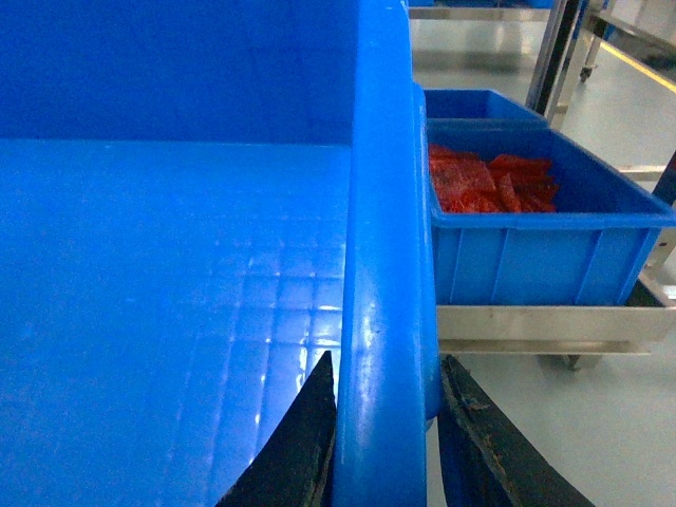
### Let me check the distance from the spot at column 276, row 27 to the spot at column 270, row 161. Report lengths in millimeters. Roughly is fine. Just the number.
102

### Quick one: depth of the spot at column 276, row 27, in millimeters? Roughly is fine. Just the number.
212

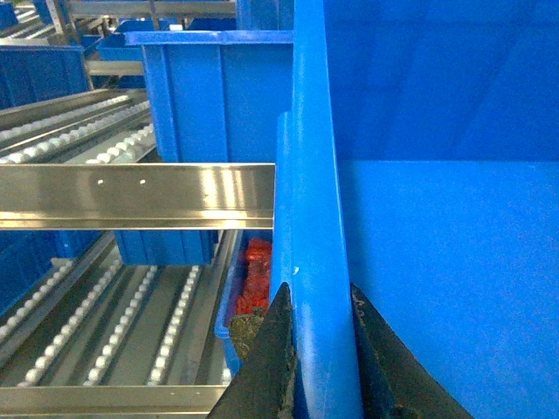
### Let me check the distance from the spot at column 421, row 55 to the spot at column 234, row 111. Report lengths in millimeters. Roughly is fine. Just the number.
275

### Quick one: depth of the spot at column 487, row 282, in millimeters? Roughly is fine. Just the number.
272

